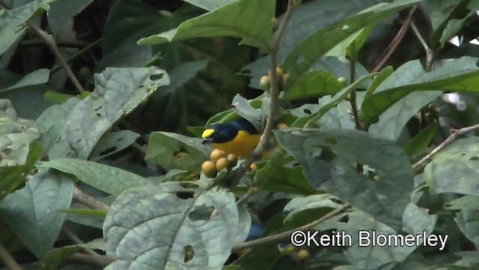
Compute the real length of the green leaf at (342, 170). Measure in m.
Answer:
Around 0.12 m.
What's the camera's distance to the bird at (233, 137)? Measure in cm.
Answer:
Around 118 cm.
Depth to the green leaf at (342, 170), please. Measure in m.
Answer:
Around 0.97 m.
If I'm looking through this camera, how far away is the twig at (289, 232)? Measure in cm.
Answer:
Around 108 cm.
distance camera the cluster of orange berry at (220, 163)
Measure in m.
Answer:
Around 1.04 m.
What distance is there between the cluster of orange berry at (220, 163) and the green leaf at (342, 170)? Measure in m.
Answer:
Around 0.12 m.
